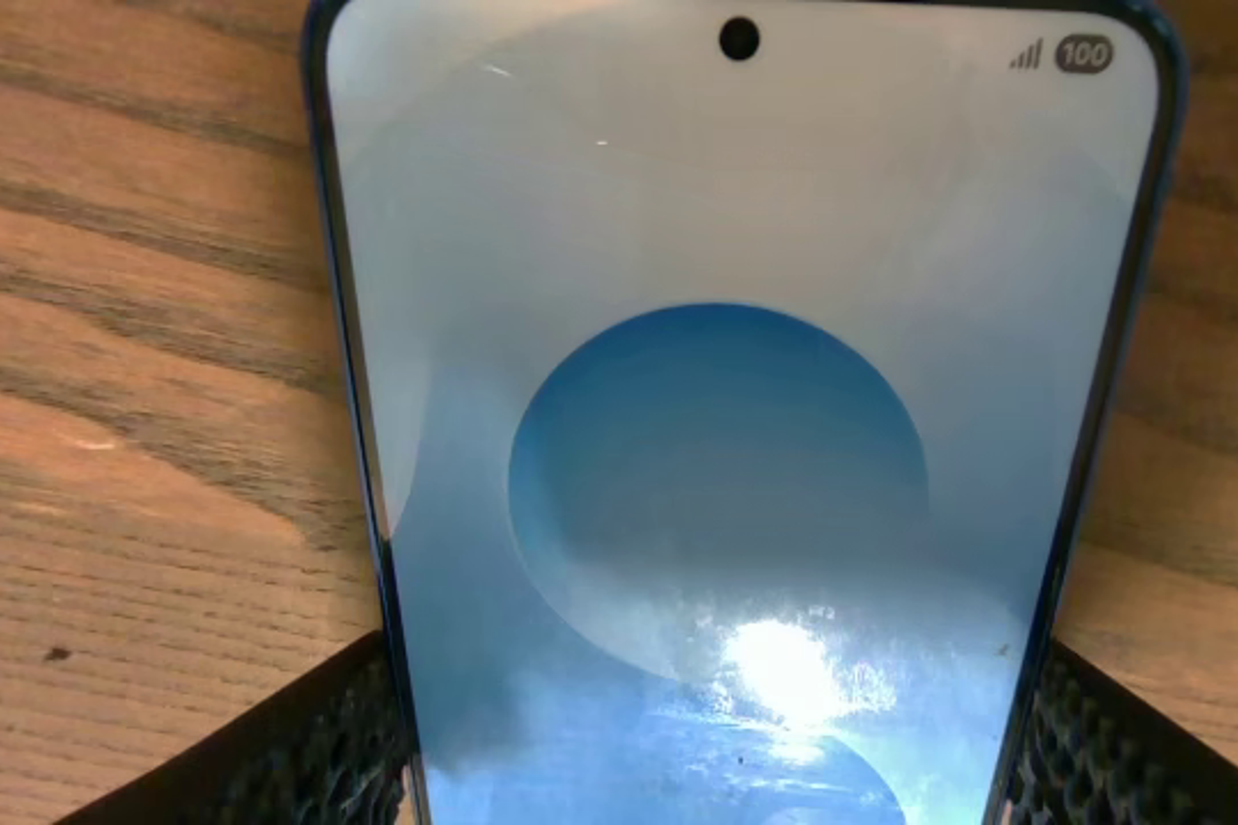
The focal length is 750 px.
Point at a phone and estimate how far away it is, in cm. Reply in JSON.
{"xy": [741, 230], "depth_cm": 6.7}
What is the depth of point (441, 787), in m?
0.09
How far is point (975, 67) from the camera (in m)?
0.06
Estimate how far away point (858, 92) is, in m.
0.06
